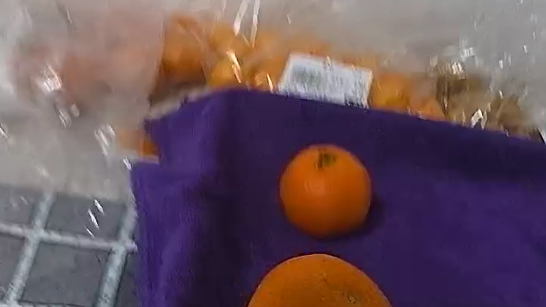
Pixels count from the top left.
Q: width of the round orange at <325, 189> more than 1 inch?
A: Yes.
Q: In the image, should the round orange at <325, 189> move up or down to reach the purple towel at <479, 237>?
A: down
Q: Which side of the purple towel at <479, 237> is the round orange at <325, 189> on in the image, left or right?
A: left
